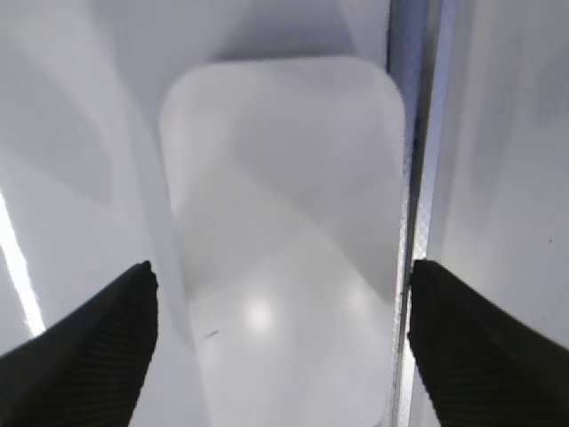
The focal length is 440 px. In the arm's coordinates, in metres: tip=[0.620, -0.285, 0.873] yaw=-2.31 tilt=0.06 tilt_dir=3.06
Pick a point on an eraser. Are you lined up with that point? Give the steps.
Eraser: at (284, 223)
Going straight down, the gripper lands at: (279, 259)
Gap right in the image ≈ 0.001 m
Gap up in the image ≈ 0.012 m
Image right, in the arm's axes = (cos(yaw), sin(yaw)) = (cos(-2.31), sin(-2.31)) = (-0.674, -0.739)
Image up, in the arm's axes = (-sin(yaw), cos(yaw)) = (0.739, -0.674)
Move = gap right · image right + gap up · image up = 0.001 · (-0.674, -0.739) + 0.012 · (0.739, -0.674) = (0.008, -0.009) m
Target = tip + move = (0.620, -0.285) + (0.008, -0.009) = (0.628, -0.294) m
Distance to move = √(0.008² + (-0.009)²) = 0.012 m
Lined up (within 0.02 m)? 0.012 < 0.02, so yes
